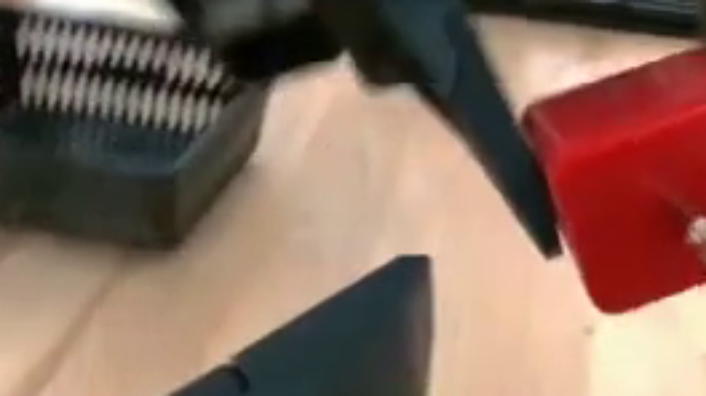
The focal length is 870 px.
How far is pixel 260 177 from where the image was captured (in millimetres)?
427

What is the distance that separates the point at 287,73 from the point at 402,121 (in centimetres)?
23.1

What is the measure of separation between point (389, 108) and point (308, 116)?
0.044m

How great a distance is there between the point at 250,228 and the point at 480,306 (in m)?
0.108

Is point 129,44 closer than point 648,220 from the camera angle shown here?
No

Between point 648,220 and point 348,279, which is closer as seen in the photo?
point 648,220

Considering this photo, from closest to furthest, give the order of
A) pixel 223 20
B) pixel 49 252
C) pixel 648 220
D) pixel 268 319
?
pixel 648 220 < pixel 223 20 < pixel 268 319 < pixel 49 252

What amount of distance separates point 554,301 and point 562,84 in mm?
193

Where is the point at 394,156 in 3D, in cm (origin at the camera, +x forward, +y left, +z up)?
(44.3, -2.2, 2.1)

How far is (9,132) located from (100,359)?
0.166 metres

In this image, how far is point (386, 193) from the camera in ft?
1.368

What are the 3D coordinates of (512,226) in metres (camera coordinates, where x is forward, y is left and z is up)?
(0.394, -0.073, -0.013)

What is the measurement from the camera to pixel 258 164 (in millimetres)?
435

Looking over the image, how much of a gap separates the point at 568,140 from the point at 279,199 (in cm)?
28.4

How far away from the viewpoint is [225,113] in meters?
0.373

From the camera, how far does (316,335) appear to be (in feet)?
0.275

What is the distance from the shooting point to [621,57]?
0.538 metres

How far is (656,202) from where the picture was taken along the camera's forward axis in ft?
0.418

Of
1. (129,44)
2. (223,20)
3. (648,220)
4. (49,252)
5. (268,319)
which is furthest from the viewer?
(129,44)

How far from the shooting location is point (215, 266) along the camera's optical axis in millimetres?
375

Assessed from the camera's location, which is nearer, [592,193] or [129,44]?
[592,193]

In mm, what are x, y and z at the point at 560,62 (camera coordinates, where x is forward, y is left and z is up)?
(530, -130, 85)

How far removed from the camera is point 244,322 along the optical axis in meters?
0.349
